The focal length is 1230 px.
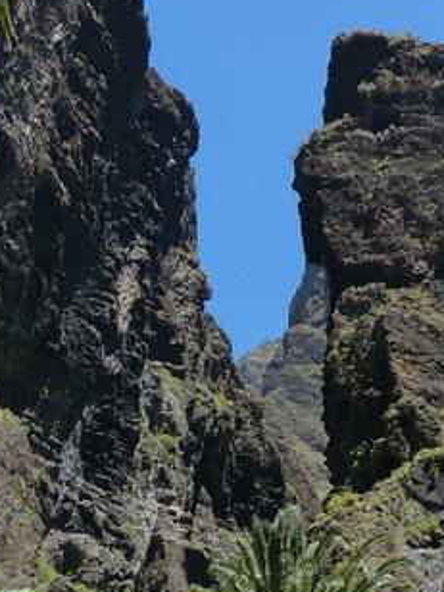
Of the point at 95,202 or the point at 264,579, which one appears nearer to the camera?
the point at 264,579

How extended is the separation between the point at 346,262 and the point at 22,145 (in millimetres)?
13296

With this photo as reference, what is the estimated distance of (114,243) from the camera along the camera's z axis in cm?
5970

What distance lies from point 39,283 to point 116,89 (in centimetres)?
1525

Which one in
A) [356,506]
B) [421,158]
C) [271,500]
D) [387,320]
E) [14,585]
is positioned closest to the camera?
[14,585]

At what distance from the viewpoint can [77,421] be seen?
53475mm

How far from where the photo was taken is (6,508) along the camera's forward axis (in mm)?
30087

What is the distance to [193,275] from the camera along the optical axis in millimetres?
68095

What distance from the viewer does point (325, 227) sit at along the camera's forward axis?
48.9 m

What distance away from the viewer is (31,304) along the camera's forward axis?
49810 millimetres

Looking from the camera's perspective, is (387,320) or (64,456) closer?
(387,320)

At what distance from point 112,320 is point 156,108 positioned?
14.3m

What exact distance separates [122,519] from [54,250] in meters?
11.9

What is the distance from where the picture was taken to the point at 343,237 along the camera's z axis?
159 feet

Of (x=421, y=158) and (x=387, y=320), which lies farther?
(x=421, y=158)

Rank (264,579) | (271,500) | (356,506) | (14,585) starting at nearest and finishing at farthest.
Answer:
(264,579), (14,585), (356,506), (271,500)

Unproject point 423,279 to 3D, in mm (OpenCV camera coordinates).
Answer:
(7733, -640, 46962)

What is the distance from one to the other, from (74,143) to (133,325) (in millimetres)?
9091

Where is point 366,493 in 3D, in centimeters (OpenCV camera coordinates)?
(451, 617, 3803)

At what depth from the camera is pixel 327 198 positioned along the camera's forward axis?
49.9m

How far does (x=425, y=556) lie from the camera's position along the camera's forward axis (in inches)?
1253

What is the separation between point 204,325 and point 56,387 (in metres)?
16.7

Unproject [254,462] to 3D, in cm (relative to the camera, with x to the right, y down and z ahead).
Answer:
(166, 852, 6272)
